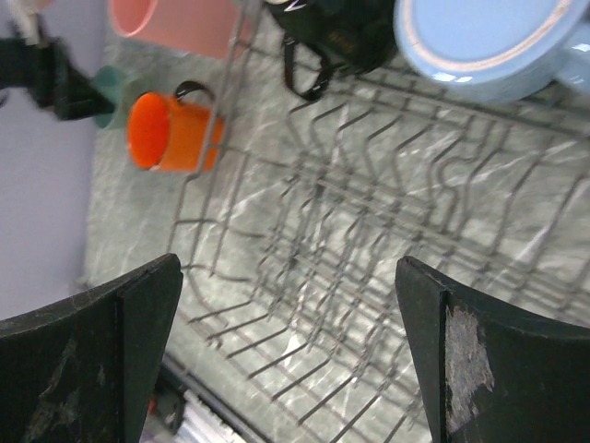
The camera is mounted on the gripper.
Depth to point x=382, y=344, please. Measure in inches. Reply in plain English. It's roughly 13.6 in from the lens.
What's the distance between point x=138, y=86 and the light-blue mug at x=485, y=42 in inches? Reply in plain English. Looks like 18.3 in.
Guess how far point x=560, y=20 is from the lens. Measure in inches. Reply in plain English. Somewhere near 7.1 in.
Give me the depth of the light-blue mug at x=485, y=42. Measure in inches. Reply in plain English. 7.8 in, roughly.
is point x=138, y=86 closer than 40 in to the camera yes
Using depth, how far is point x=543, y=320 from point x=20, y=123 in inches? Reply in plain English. Best guess: 29.6 in.
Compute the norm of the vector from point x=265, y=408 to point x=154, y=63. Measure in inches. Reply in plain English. Estimated: 19.9 in.
